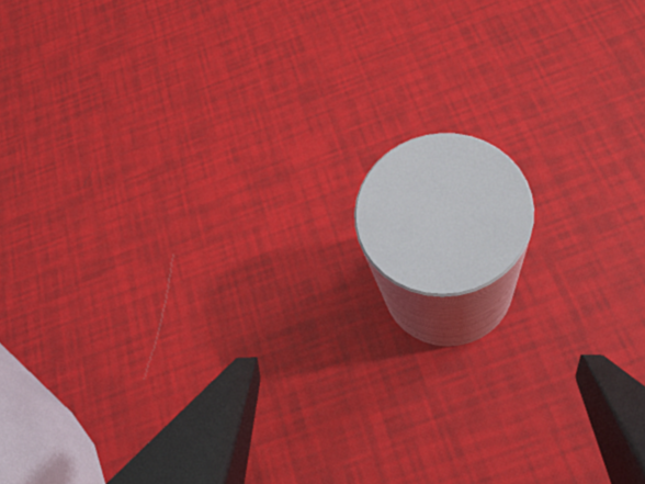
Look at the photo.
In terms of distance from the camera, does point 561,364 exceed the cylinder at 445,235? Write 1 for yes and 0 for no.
1
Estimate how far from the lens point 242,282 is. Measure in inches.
9.3
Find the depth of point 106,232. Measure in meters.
0.257
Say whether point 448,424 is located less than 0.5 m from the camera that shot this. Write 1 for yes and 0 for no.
1
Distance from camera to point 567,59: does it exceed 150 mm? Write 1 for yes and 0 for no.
1
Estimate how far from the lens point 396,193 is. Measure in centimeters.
16.2
